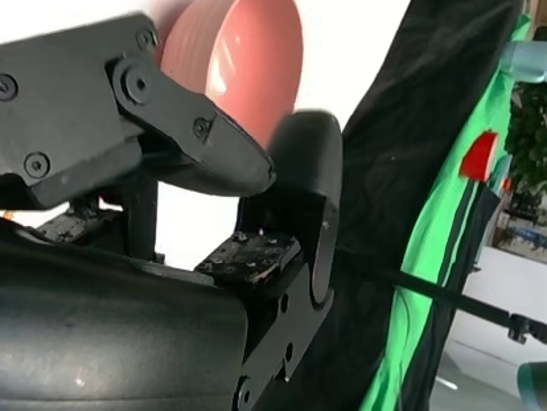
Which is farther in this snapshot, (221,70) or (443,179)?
(443,179)

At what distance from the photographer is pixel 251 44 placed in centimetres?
36.4

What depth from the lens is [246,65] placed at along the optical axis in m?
0.374

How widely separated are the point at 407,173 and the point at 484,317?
0.863 ft

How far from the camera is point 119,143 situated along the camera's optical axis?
3.48 inches

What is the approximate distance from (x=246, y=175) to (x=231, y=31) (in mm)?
263

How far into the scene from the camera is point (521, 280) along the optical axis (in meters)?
1.704

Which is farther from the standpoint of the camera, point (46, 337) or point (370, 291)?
point (370, 291)

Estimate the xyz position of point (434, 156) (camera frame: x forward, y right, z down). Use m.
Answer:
(0.890, 0.272, -0.084)

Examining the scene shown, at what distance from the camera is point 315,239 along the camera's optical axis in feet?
0.445

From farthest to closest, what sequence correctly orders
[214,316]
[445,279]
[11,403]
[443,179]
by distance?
[445,279] > [443,179] > [214,316] > [11,403]

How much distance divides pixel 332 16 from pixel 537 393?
1081 millimetres

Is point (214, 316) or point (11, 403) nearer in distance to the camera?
point (11, 403)

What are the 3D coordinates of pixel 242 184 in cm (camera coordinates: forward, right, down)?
(11.8, -0.7, -0.5)

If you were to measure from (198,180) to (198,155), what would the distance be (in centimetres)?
1.0

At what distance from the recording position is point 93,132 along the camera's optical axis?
0.084m

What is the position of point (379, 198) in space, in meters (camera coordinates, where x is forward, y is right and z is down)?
(0.896, 0.181, -0.012)

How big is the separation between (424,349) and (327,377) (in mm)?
357

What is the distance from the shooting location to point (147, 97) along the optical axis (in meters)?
0.091

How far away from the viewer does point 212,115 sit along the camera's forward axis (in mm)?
105

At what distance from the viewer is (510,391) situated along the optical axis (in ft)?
5.082

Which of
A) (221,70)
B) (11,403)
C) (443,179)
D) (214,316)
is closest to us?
(11,403)

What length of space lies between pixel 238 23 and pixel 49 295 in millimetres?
318
